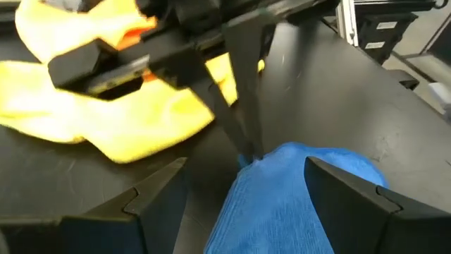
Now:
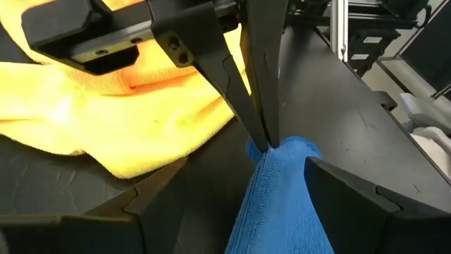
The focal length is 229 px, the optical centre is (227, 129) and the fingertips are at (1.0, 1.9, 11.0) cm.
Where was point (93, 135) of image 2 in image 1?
[94, 123]
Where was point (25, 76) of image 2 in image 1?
[32, 75]
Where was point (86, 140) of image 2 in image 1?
[87, 128]
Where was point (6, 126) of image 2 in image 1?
[14, 120]
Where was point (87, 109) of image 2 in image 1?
[90, 101]
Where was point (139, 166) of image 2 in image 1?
[138, 151]
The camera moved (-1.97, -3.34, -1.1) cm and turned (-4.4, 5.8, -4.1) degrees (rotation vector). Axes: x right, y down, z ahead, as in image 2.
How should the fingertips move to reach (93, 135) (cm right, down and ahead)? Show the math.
In image 1: (94, 123)
Lens distortion: small
Without the rotation = (94, 123) rotated by (4.4, -5.8, 4.1) degrees = (61, 93)
Shift in y = 93 - 135 = -42 px
Pixels from centre = 93 - 129 = -36 px
Depth = (focal length * move down - pixels from centre * move ahead) / shift = (229 * (-3.34) - (-36) * (-1.1)) / (-42) = (-764.86 - 39.6) / (-42) = -804.46 / (-42) = 19.2 cm
Right of the camera = (x - centre x) * depth / focal length = (93 - 227) * 19.2 / 229 = -11.2 cm
Down from the camera = (y - centre y) * depth / focal length = (135 - 129) * 19.2 / 229 = 0.5 cm
Offset = (right, down, depth) - fingertips = (-11.2, 0.5, 19.2) - (1.0, 1.9, 11.0) = (-12.2, -1.4, 8.2) cm
Would the fingertips close on that exact spot? no
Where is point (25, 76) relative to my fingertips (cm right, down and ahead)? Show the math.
In image 1: (32, 75)
Lens distortion: small
Without the rotation = (32, 75) rotated by (4.4, -5.8, 4.1) degrees = (-12, 33)
Shift in y = 33 - 76 = -43 px
Pixels from centre = 33 - 129 = -96 px
Depth = (focal length * move down - pixels from centre * move ahead) / shift = (229 * (-3.34) - (-96) * (-1.1)) / (-43) = (-764.86 - 105.6) / (-43) = -870.46 / (-43) = 20.2 cm
Right of the camera ~ -18.0 cm
Down from the camera ~ -4.8 cm
Offset = (right, down, depth) - fingertips = (-18.0, -4.8, 20.2) - (1.0, 1.9, 11.0) = (-19.0, -6.7, 9.2) cm
Would the fingertips close on that exact spot? no
